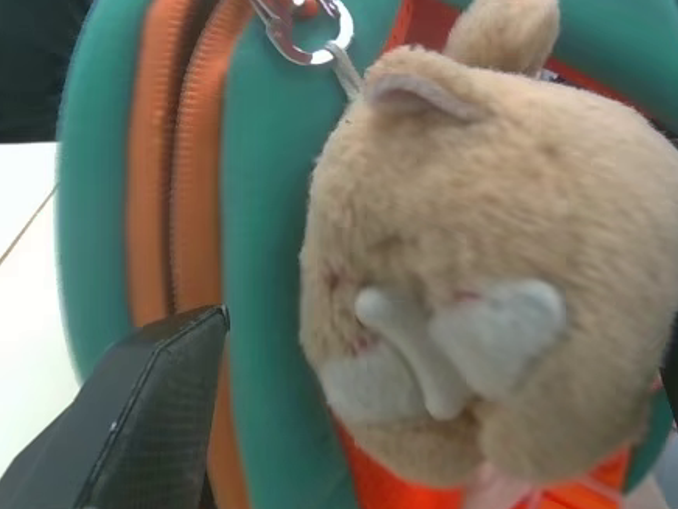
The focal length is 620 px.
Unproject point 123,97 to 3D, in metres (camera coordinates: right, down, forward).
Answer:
(-0.039, -0.028, 0.113)

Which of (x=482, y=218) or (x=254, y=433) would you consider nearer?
(x=482, y=218)

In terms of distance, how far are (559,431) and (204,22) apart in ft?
0.294

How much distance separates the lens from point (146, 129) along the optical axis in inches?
4.39

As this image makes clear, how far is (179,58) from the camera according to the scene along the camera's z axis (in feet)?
0.361

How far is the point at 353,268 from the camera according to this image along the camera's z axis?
93 millimetres

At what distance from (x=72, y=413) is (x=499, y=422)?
0.190ft

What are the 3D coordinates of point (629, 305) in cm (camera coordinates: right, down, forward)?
(4.0, 0.7, 8.2)

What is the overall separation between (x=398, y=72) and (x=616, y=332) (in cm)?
4.7

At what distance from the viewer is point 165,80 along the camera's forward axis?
0.110 meters

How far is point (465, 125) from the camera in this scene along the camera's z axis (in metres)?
0.087

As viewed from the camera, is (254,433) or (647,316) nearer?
(647,316)

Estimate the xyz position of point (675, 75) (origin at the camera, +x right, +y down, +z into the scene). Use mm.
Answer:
(75, -40, 133)

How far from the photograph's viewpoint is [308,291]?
10.0 centimetres

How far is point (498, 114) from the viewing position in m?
0.087

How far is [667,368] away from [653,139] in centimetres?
3.5

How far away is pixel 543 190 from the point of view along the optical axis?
0.082m

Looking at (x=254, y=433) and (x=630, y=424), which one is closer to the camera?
(x=630, y=424)

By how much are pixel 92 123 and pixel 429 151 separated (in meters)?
0.064

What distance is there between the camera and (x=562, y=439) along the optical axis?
8.6 centimetres
